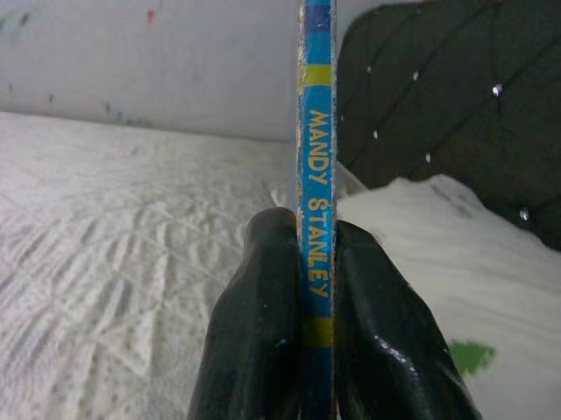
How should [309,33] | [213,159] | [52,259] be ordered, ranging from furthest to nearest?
[213,159], [52,259], [309,33]

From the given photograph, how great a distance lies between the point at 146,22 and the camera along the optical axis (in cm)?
121.9

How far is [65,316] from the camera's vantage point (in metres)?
0.458

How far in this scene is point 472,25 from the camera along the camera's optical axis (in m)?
0.756

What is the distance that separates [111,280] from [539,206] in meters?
0.696

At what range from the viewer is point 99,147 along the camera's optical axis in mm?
1054

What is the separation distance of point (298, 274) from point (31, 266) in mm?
605

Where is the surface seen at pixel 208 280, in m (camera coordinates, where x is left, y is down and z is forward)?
(0.124, 0.117, 0.579)

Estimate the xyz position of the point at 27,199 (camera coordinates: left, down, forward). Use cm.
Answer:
(51.6, -1.9, 71.2)

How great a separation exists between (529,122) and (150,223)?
0.722 meters

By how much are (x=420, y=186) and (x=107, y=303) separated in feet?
1.865

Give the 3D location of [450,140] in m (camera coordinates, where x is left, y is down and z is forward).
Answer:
(-0.370, -0.151, 0.788)

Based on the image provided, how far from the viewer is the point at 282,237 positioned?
0.266ft

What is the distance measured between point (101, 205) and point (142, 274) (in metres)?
0.262

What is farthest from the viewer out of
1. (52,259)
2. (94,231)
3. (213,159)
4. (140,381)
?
(213,159)

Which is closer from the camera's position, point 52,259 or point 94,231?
point 52,259

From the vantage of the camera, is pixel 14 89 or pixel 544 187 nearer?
pixel 544 187

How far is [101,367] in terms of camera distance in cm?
40.2

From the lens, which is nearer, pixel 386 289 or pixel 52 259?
pixel 386 289

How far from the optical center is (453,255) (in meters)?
0.457

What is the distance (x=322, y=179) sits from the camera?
78 millimetres

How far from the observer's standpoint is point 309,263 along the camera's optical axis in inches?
3.00

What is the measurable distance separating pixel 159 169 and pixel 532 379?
0.902m
